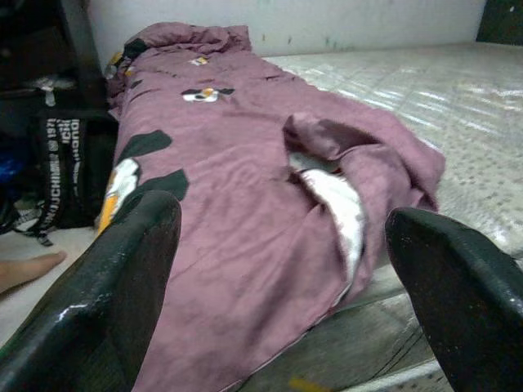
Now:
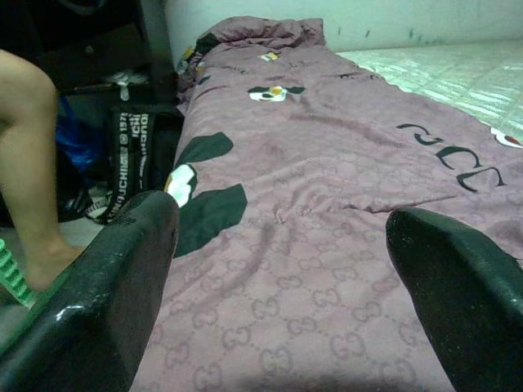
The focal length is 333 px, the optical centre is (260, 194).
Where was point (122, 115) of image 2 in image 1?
[49, 121]
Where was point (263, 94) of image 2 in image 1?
[196, 95]
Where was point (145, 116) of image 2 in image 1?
[76, 121]
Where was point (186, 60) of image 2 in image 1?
[115, 64]
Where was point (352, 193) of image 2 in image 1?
[276, 169]
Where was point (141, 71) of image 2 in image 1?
[67, 76]
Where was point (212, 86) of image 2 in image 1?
[145, 89]
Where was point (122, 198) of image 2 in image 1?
[56, 207]
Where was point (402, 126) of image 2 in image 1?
hidden
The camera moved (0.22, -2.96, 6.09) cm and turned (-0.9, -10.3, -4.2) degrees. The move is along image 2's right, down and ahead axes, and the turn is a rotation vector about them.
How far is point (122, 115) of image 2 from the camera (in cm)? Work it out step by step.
In image 1: (49, 121)
Lens distortion: small
Without the rotation = (49, 121) rotated by (0.9, 10.3, 4.2) degrees = (130, 110)
Shift in x = 130 - 122 = 8 px, too small to triangulate
Depth ~ 98.8 cm
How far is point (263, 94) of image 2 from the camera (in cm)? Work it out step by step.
In image 1: (196, 95)
Lens distortion: small
Without the rotation = (196, 95) rotated by (0.9, 10.3, 4.2) degrees = (264, 89)
Shift in y = 89 - 94 = -5 px, too small to triangulate
Depth ~ 71.0 cm
